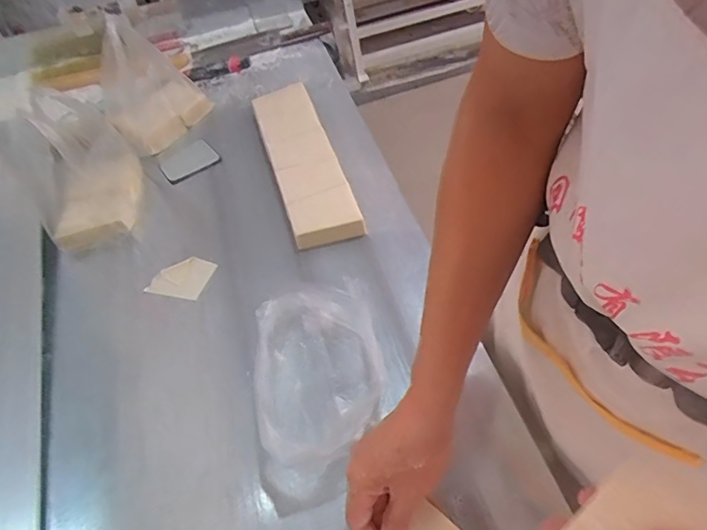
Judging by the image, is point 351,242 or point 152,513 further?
point 351,242

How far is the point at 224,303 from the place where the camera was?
0.755 metres

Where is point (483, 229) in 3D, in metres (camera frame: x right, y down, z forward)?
(0.109, -0.030, 0.408)

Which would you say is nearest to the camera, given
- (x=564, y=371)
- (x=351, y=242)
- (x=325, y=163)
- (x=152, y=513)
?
(x=564, y=371)

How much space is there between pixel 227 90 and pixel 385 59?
168.4cm

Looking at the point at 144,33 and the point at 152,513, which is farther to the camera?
the point at 144,33

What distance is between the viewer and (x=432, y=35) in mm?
2685

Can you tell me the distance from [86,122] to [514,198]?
0.710m

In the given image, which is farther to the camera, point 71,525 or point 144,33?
point 144,33

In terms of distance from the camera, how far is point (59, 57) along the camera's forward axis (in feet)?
3.924

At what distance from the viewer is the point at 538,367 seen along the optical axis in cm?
54.6

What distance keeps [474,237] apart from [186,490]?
0.451m

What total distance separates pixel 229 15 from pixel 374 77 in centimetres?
139.6

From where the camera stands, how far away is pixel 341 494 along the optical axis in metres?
0.550

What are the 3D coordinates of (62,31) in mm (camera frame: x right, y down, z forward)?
(-607, -490, 1106)

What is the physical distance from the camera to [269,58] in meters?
1.189

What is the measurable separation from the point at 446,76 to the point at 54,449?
8.451 ft

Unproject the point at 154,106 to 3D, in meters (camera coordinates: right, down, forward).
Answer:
(-0.366, -0.295, 0.964)

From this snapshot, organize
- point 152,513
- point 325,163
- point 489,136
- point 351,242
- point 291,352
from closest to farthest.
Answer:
1. point 489,136
2. point 152,513
3. point 291,352
4. point 351,242
5. point 325,163

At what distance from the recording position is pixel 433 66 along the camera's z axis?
2.711 meters

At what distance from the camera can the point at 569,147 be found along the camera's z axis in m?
0.385

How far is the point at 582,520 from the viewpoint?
25.5 cm

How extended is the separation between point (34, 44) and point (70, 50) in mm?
85
